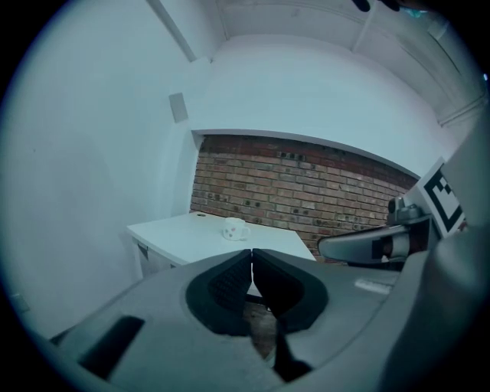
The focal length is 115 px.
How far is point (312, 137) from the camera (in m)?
0.669
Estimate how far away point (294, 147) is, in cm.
81.8
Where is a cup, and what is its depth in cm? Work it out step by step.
Pixel: (235, 229)
Edge pixels: (221, 229), (250, 229)
Apparent size = 250 - 221 = 29 px
True size ~ 12.9 cm
Distance from the camera = focal length * true size / apparent size = 115 * 12.9 / 29 = 51.2 cm
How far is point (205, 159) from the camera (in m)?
0.935
